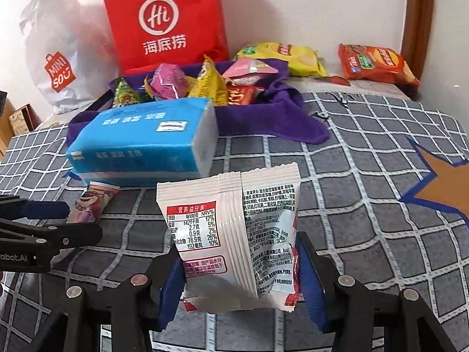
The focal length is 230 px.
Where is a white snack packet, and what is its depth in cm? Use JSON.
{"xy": [235, 222], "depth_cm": 9.2}
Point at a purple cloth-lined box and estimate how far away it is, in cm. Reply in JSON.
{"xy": [276, 118], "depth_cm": 25.1}
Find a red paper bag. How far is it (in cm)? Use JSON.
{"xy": [168, 15], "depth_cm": 33.6}
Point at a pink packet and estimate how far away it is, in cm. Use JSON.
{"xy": [94, 204], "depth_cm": 18.6}
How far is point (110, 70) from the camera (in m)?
0.419
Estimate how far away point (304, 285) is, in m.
0.086
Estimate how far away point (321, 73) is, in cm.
39.4
